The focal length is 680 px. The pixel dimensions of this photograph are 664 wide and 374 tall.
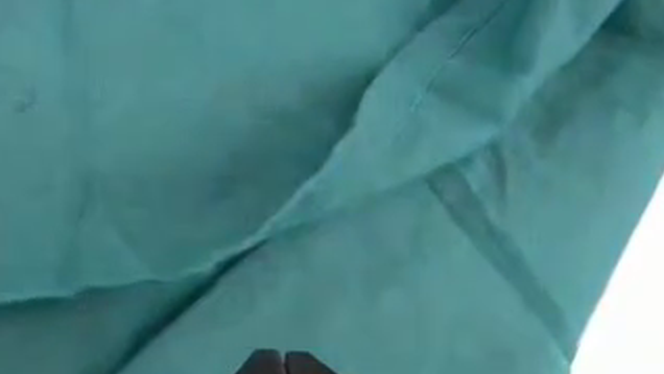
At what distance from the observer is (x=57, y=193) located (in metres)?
0.13

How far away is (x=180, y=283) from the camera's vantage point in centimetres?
13.9

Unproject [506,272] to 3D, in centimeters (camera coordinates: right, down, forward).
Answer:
(4.9, 2.5, 20.3)

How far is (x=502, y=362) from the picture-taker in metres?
0.19

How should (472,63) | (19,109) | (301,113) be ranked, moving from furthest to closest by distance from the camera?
(472,63) → (301,113) → (19,109)

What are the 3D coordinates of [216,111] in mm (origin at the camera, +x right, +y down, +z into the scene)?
(-28, -18, 162)

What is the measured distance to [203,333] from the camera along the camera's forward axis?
0.14m

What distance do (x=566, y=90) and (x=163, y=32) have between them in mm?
150

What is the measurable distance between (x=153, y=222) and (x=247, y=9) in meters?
0.07

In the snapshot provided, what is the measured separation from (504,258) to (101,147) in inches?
4.76

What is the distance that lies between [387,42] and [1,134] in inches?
4.64

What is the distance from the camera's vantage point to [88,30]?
0.15 meters

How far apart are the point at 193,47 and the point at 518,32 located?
115 mm

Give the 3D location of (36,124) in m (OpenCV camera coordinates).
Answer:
(-0.060, -0.013, 0.132)

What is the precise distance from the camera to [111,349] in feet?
0.41

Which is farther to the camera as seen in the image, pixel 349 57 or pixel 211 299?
pixel 349 57

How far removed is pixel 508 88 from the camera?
22.2cm

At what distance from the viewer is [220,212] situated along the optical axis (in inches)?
5.95

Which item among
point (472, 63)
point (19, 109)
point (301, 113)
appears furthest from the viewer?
point (472, 63)

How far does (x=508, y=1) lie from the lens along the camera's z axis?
237 millimetres

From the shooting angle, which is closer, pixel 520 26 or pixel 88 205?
pixel 88 205

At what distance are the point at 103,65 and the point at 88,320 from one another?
57mm

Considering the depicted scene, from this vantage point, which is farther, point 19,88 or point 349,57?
point 349,57
